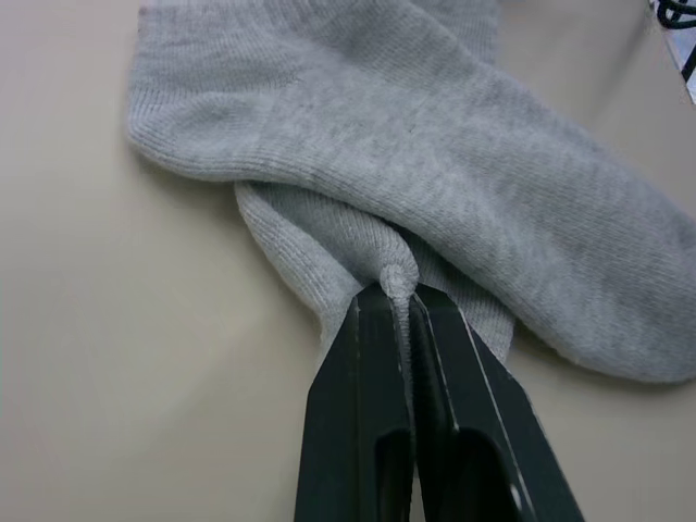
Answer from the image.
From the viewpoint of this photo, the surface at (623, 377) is 10.4 centimeters away.
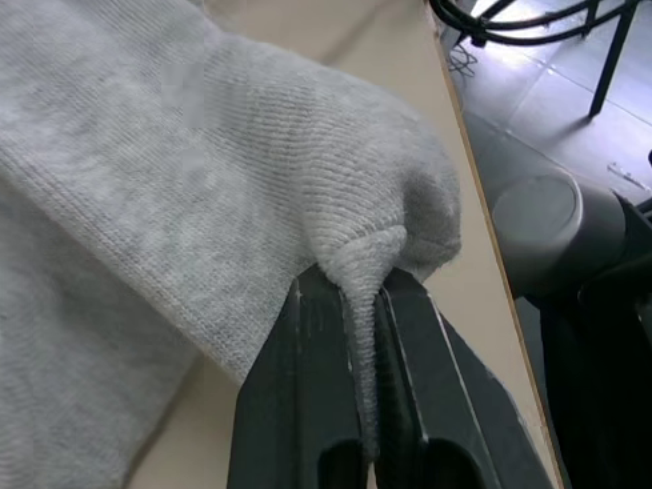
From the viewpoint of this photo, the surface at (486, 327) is 15.9 centimeters away.
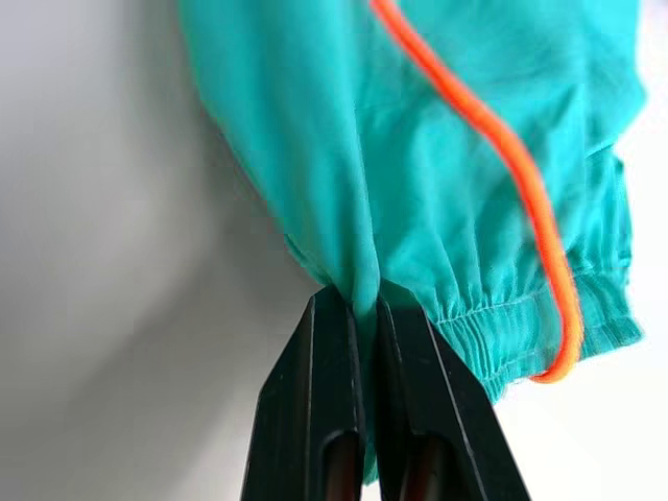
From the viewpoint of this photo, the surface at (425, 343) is 6.9 centimeters away.
